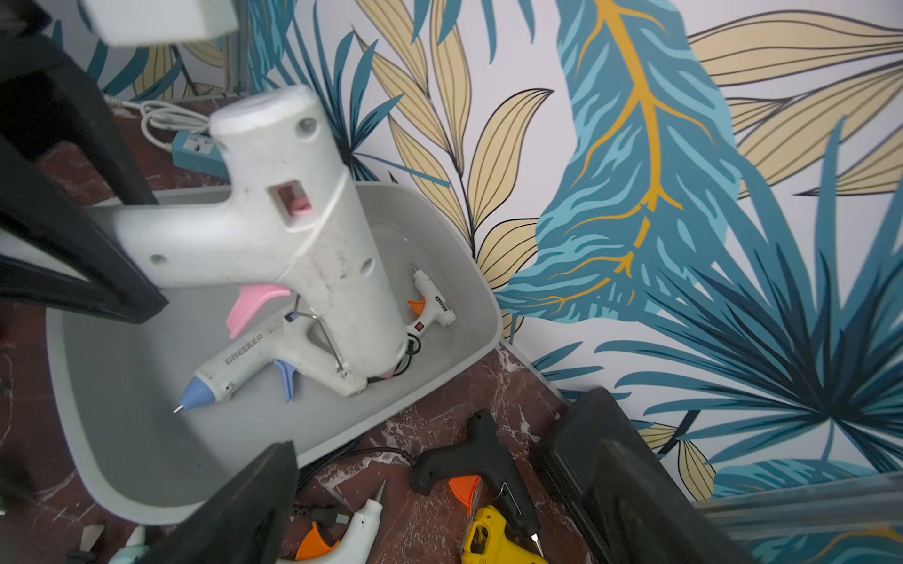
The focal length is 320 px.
- Seen from my wrist camera, is the glue gun located at (293, 229) above or below my line, and how far, in inches? Return JSON. Positive means up.
- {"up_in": 1.9}
- How distant is the blue-tipped gun located at (273, 356) from the gripper fingertips, in inches? Return JSON.
- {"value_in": 13.6}
- Report fingertip-to-small white gun located at (429, 302) range. [inches] Return JSON.
- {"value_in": 17.3}
- Given the gripper's current pointing direction, how far ahead of the fingertips is the glue gun located at (293, 229), in inches? Return JSON.
- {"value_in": 2.1}
- Before grasping the glue gun located at (293, 229), should you move the gripper right? Return JSON.
- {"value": false}
